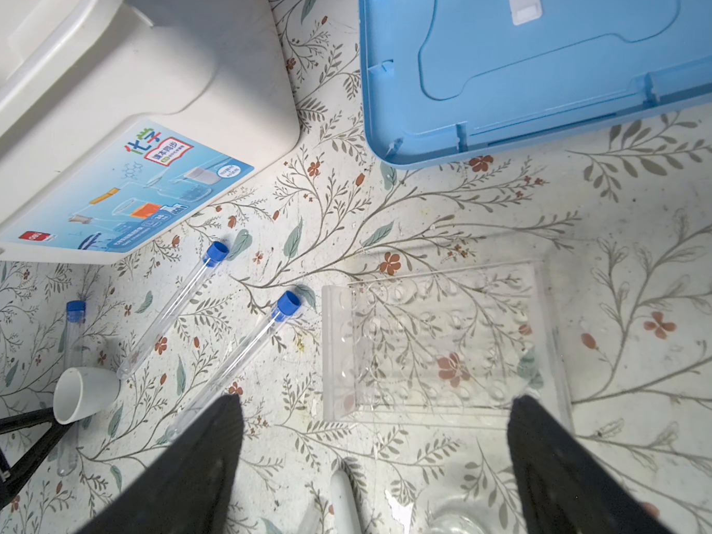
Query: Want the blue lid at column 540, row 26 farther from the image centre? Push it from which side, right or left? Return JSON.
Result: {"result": "left"}
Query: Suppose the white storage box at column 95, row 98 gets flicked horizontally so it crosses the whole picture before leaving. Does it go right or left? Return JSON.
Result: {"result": "right"}
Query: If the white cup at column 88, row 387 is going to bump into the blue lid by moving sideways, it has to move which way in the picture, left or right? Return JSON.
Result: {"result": "right"}
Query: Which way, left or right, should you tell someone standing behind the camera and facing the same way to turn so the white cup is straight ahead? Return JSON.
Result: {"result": "left"}
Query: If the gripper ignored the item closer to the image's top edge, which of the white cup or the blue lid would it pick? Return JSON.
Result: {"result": "the white cup"}
